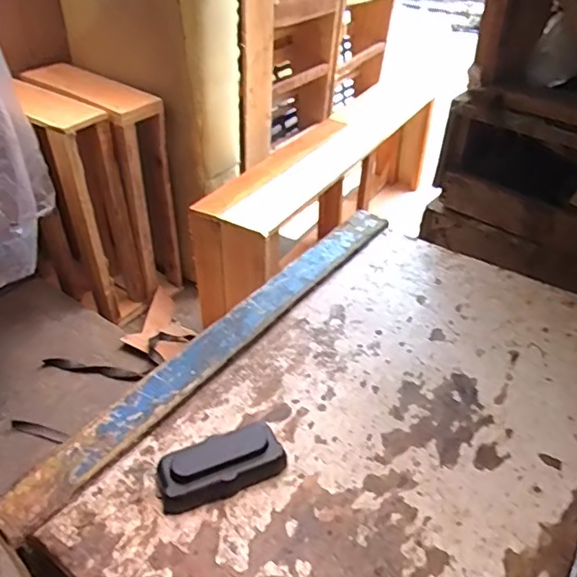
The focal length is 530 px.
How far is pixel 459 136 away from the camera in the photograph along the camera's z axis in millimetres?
789

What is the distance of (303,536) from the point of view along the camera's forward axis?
16.70 inches

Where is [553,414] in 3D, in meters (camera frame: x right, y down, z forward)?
(0.257, 0.122, 0.517)

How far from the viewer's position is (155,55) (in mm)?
1425

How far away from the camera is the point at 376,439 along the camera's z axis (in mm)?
496

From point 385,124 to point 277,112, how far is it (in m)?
0.513

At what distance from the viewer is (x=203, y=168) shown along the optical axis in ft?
5.328

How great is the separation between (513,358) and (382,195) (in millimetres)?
1841

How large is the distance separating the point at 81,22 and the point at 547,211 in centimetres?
140.5

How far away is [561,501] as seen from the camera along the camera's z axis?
0.448 metres

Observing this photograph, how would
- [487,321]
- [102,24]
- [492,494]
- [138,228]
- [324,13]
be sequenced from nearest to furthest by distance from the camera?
[492,494], [487,321], [102,24], [138,228], [324,13]

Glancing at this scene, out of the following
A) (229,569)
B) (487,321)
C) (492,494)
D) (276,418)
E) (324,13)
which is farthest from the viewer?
(324,13)

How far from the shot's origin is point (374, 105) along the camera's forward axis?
204.7 centimetres

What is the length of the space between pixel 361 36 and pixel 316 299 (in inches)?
78.46

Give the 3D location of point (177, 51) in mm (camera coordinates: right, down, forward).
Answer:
(-288, -619, 1392)

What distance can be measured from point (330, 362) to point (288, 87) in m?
1.638

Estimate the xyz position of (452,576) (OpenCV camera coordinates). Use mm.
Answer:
(122, 216, 401)

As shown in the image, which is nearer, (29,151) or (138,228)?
(29,151)

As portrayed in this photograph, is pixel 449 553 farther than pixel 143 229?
No

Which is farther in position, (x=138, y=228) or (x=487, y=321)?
(x=138, y=228)

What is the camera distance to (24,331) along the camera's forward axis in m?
1.564

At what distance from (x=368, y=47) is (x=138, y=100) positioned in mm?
1301

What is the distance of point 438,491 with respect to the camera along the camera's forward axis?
454 mm
